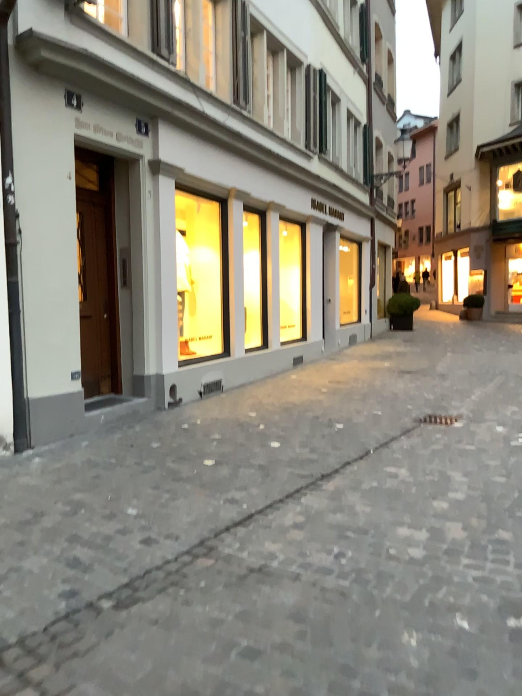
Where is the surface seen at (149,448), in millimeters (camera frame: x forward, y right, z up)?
(4832, -929, -911)

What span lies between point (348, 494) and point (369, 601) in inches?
52.0

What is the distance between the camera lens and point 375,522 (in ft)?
10.8

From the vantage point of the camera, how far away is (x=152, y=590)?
8.55 feet

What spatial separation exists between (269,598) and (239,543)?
0.59 meters

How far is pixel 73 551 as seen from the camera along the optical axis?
2984 millimetres

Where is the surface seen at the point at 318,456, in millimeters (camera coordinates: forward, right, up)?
(4648, 471, -942)

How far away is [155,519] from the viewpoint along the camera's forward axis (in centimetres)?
339

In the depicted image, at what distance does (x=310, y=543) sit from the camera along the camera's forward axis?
3.02 m

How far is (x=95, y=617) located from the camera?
7.85ft

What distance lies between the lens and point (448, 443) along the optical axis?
4883 millimetres

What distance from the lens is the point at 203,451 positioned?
15.7 ft

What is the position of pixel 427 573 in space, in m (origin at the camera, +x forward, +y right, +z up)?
(2.65, 0.77, -1.08)

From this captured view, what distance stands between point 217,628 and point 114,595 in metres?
0.56

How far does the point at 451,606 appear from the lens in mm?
2369

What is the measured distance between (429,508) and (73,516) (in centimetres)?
214
